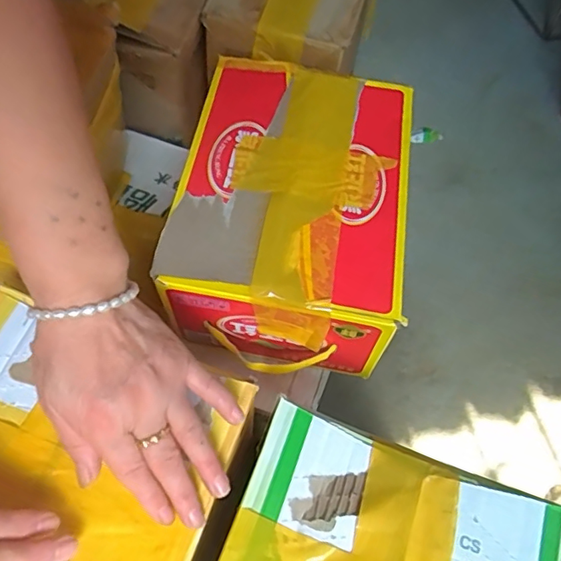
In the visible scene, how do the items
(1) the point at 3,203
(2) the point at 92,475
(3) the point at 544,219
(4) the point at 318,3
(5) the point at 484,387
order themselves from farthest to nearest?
(3) the point at 544,219
(5) the point at 484,387
(4) the point at 318,3
(2) the point at 92,475
(1) the point at 3,203

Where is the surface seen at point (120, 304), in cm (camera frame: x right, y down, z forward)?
(-9.6, 1.4, 31.5)

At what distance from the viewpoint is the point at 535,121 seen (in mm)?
1020

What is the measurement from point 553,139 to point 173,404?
92.6 centimetres

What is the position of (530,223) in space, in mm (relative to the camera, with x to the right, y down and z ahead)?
(410, -94, 861)

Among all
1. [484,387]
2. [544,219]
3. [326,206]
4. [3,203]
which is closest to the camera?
[3,203]

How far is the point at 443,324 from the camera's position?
77.7 centimetres

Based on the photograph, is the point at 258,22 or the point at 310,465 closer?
the point at 310,465

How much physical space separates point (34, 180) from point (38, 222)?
0.073 feet

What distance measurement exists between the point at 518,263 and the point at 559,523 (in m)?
0.56

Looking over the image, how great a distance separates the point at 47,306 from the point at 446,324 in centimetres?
61.3

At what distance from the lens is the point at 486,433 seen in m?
0.70

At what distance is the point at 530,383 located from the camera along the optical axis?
732 mm

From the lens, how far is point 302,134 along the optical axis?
45.5 centimetres

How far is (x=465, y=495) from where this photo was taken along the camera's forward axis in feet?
1.10

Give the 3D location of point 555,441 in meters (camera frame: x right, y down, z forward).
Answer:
(0.365, 0.214, 0.697)

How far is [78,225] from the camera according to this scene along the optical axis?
0.956 feet

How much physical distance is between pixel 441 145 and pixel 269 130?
0.58 meters

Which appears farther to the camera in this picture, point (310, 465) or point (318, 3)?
point (318, 3)

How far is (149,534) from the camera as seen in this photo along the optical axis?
321mm

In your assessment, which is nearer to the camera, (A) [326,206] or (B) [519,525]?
(B) [519,525]

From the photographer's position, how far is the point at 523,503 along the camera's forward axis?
13.16 inches

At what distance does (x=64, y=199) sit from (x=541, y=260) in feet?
2.49
